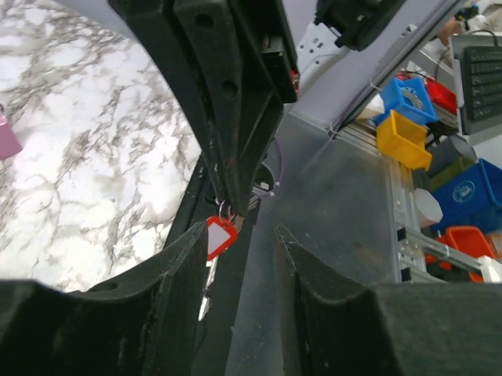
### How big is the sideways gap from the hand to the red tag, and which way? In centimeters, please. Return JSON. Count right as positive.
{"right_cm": -1.3}

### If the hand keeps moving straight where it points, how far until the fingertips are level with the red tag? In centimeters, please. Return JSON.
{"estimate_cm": 2.1}

